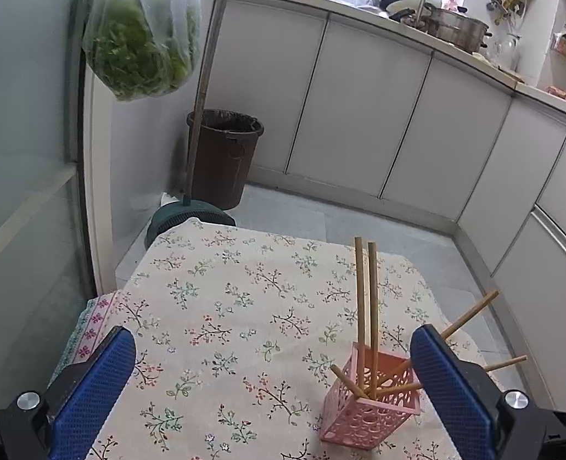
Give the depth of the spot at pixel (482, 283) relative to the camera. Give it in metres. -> 1.155 m
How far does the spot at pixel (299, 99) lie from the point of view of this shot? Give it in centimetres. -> 118.6 cm
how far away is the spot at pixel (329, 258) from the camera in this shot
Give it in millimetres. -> 615 mm
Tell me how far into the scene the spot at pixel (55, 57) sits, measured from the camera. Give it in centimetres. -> 24.9 cm
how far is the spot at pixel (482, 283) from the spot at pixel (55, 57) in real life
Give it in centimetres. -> 141.0 cm
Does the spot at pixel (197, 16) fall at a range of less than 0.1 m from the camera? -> no
